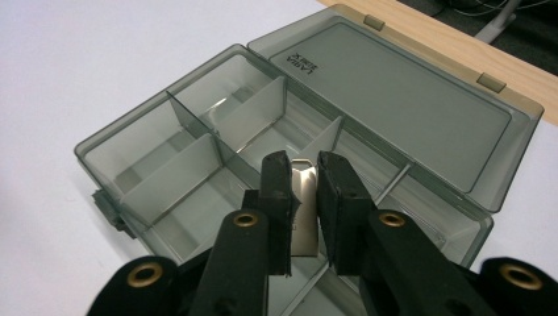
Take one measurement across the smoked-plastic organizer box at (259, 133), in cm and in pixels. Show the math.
Physical size ≈ 29.5 cm
Edge pixels: (98, 132), (531, 136)
Size in pixels = √((531 - 98)² + (136 - 132)²) = 433 px
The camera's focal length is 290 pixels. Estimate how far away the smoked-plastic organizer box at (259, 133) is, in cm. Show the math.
Depth = focal length × physical size / size in pixels = 290 × 29.5 / 433 = 19.8 cm
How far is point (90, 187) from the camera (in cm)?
19.4
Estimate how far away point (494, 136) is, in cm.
20.9
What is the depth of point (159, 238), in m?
0.177
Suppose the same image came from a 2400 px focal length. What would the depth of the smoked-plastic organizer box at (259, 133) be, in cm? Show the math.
Depth = focal length × physical size / size in pixels = 2400 × 29.5 / 433 = 163.5 cm
